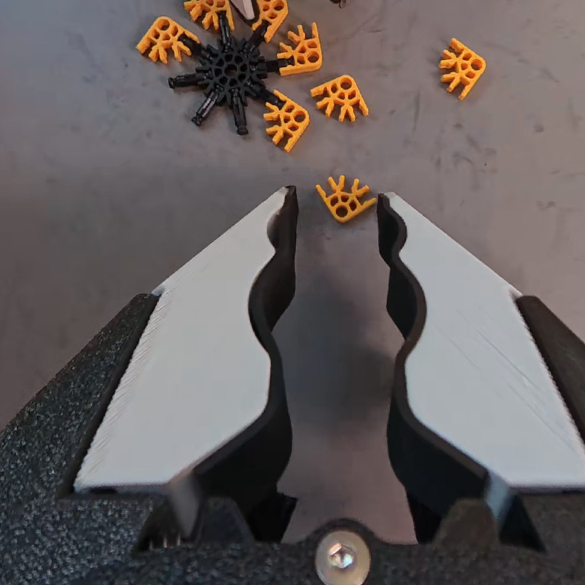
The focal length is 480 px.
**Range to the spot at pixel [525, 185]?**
14.9 centimeters.

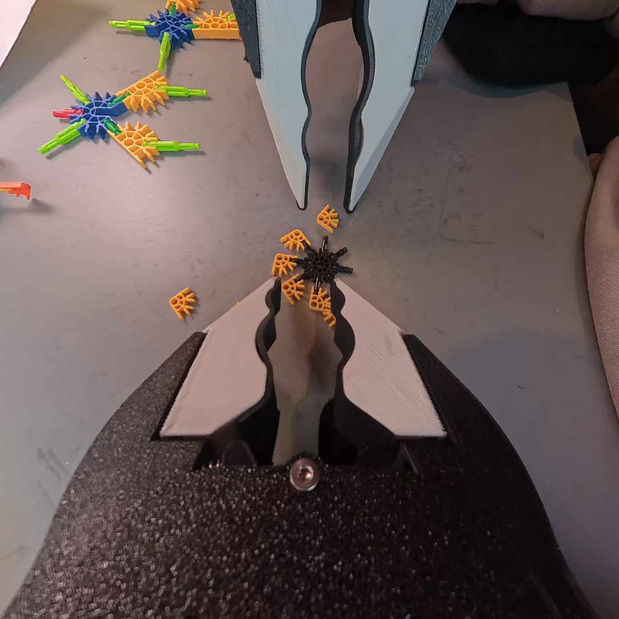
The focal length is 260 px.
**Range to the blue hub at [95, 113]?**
18.8 centimeters.

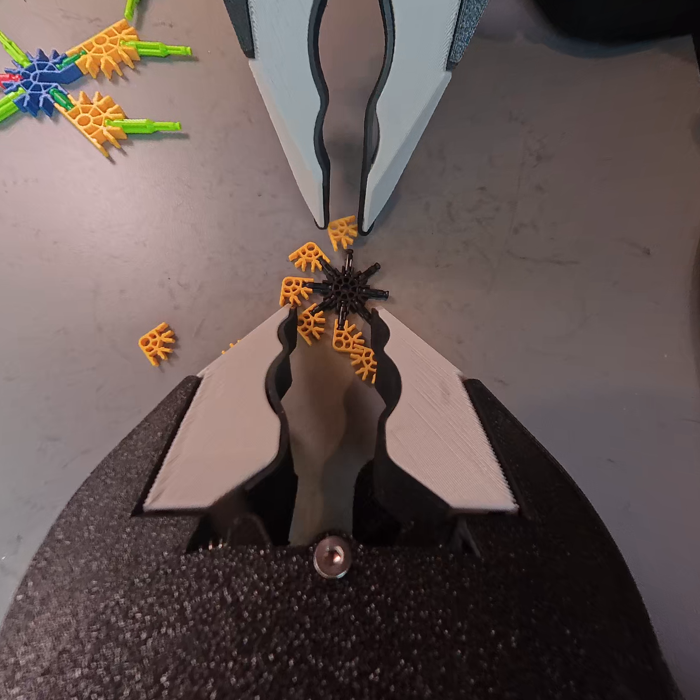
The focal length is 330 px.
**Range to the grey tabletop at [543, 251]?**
17.2 centimeters.

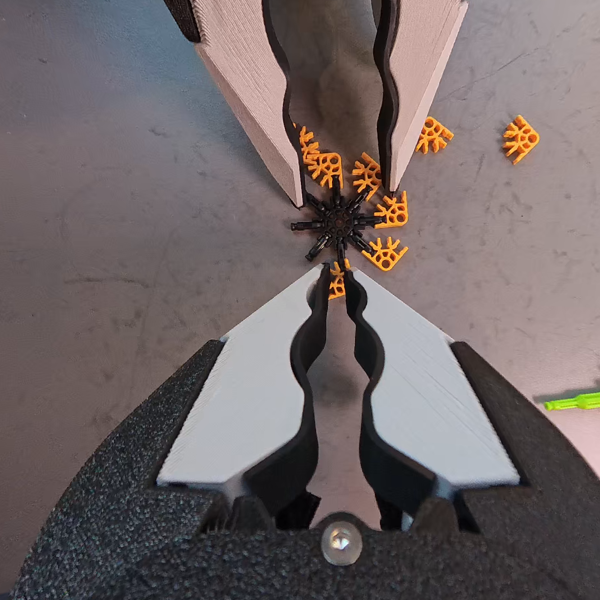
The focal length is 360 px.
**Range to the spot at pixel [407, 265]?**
15.6 centimeters.

